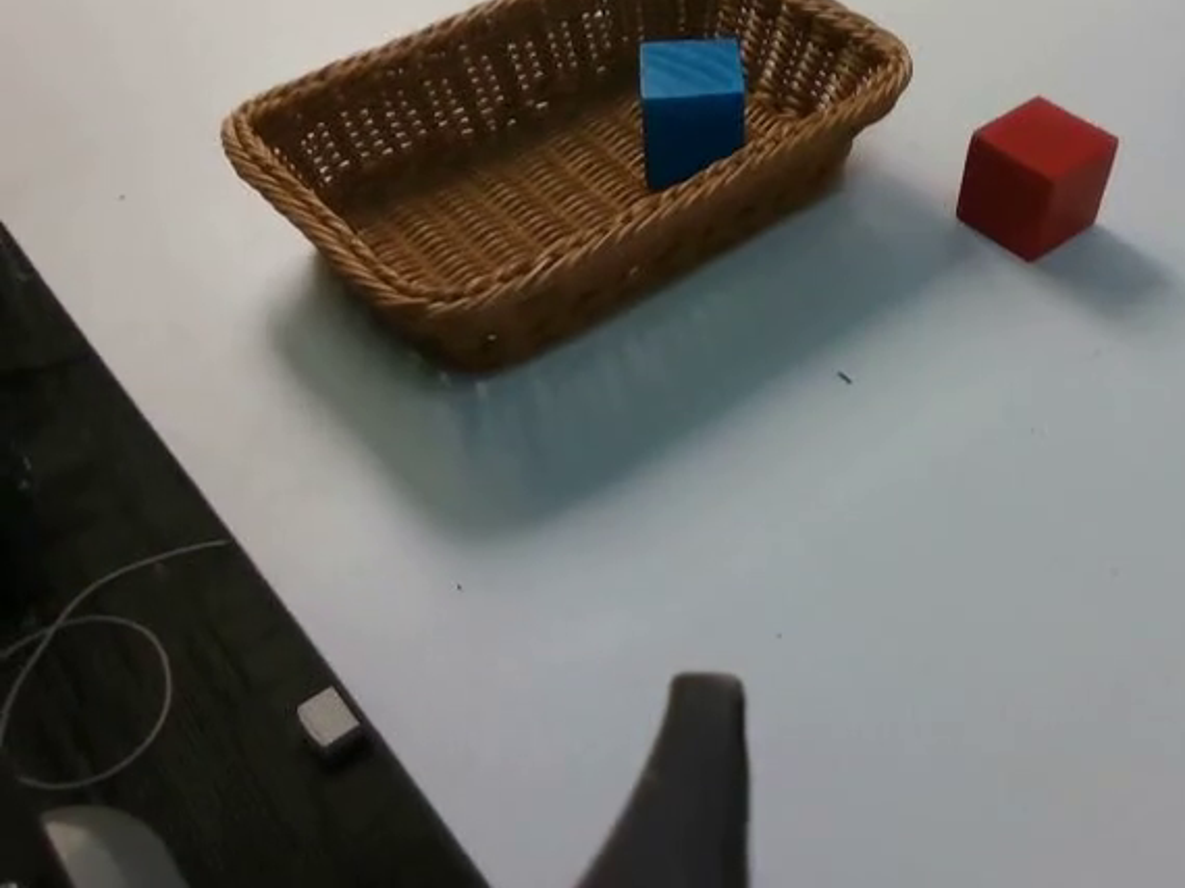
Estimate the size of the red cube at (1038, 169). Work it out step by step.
Actual span ≈ 6.8 cm
Opposite edges: (1000, 242), (1068, 113)
Apparent span = sqrt((1068 - 1000)^2 + (242 - 113)^2) = 146 px
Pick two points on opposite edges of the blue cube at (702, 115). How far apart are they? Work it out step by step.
Actual span ≈ 4.8 cm
Opposite edges: (643, 115), (743, 115)
Apparent span = 743 - 643 = 100 px
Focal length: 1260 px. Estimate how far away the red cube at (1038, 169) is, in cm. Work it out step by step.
Distance = focal length * actual span / apparent span = 1260 * 6.8 / 146 = 58.7 cm
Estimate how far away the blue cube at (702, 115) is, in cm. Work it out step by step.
Distance = focal length * actual span / apparent span = 1260 * 4.8 / 100 = 60.5 cm
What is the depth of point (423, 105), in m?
0.649
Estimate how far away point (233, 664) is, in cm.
139.4
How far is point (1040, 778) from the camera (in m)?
0.425
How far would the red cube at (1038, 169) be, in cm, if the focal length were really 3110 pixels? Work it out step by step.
Distance = focal length * actual span / apparent span = 3110 * 6.8 / 146 = 144.8 cm
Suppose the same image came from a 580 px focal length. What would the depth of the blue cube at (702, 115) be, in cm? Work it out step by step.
Distance = focal length * actual span / apparent span = 580 * 4.8 / 100 = 27.8 cm
